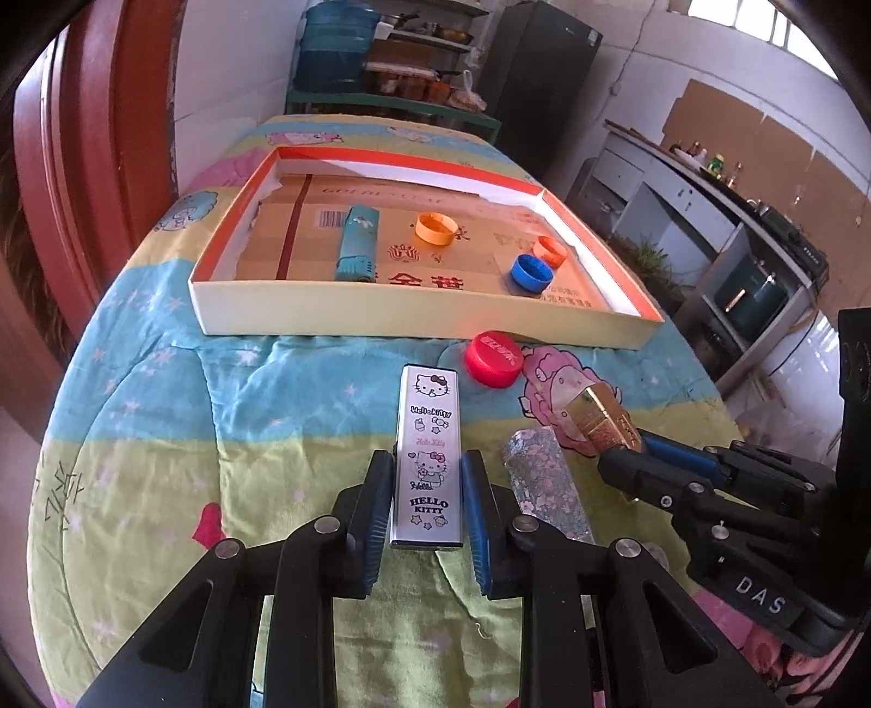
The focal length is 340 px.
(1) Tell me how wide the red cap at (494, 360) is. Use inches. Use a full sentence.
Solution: A grasp on the red cap at (494, 360) requires a jaw opening of about 1.1 inches.
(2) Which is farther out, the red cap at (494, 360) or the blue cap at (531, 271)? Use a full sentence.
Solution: Comparing how far the red cap at (494, 360) and the blue cap at (531, 271) are from the camera, the farther is the blue cap.
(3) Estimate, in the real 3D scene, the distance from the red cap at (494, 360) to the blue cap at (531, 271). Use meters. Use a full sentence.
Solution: distance from the red cap at (494, 360) to the blue cap at (531, 271) is roughly 0.114 meters
